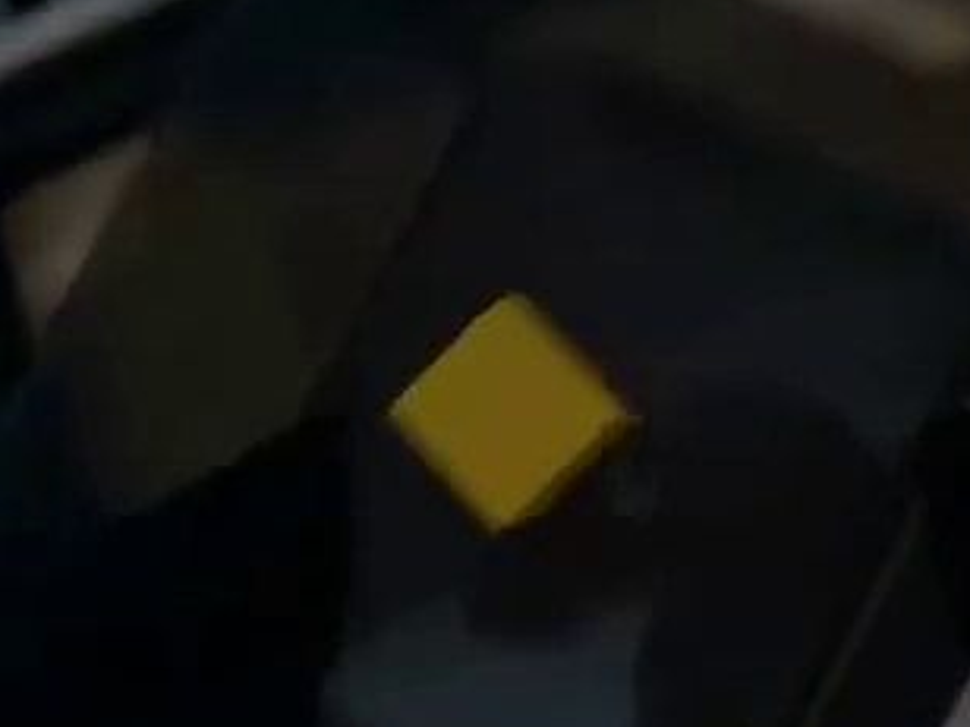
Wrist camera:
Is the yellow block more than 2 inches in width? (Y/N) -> N.
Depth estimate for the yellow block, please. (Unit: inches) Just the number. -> 7
